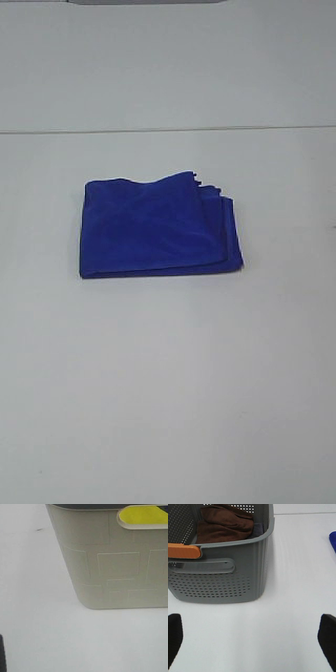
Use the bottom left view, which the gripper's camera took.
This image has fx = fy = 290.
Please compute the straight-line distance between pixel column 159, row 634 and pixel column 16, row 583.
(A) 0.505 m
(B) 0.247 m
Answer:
B
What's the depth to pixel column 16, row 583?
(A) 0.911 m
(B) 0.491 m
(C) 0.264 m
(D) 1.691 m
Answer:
B
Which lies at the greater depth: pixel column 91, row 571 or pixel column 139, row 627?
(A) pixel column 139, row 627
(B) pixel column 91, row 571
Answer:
A
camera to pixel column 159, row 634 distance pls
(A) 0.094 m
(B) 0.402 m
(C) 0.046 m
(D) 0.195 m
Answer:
B
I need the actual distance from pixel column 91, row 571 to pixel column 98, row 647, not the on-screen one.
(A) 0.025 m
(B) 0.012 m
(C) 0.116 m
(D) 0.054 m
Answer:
C
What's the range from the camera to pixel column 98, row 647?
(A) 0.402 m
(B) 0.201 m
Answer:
A
